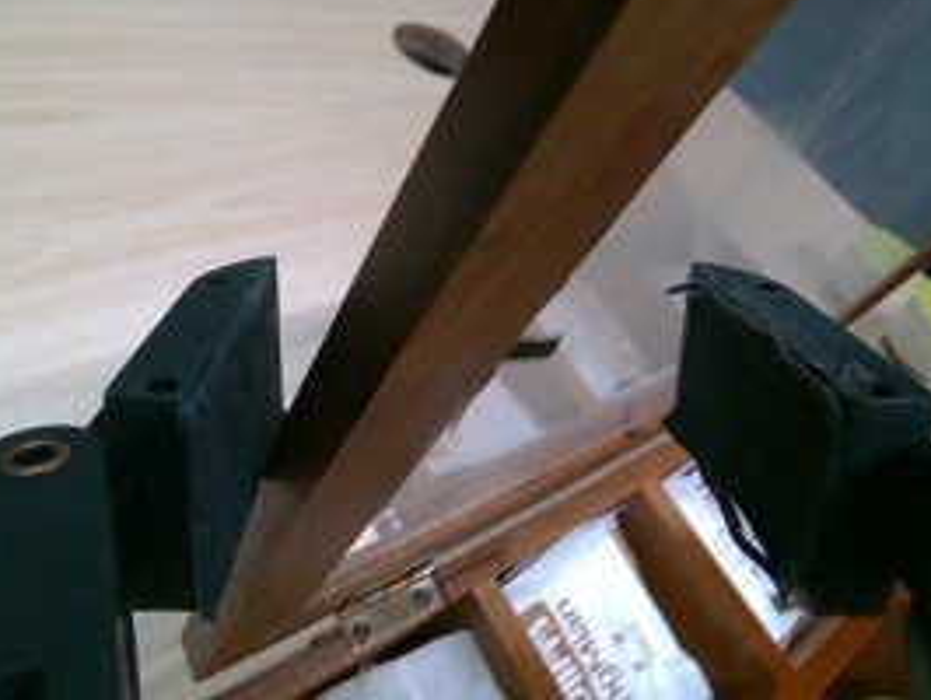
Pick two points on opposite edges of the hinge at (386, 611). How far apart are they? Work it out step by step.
Physical size ≈ 2.3 cm
Edge pixels: (343, 632), (438, 587)
Apparent size = sqrt((438 - 343)^2 + (632 - 587)^2) = 105 px
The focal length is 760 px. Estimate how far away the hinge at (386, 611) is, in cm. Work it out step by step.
Distance = focal length * physical size / apparent size = 760 * 2.3 / 105 = 16.6 cm
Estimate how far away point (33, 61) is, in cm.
29.4
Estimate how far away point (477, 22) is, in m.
0.466
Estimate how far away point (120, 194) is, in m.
0.269
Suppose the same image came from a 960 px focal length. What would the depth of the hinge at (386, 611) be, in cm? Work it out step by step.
Distance = focal length * physical size / apparent size = 960 * 2.3 / 105 = 21.0 cm
